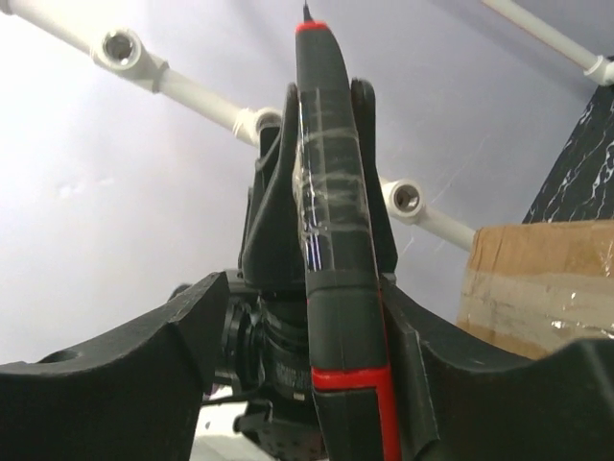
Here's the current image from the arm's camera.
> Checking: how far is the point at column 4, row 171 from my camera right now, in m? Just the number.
0.688
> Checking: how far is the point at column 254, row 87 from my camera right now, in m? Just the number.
0.701
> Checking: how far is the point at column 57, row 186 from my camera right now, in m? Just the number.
0.698
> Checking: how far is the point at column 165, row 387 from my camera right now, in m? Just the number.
0.090
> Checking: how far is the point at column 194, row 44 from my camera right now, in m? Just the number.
0.685
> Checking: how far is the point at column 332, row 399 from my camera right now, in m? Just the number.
0.085
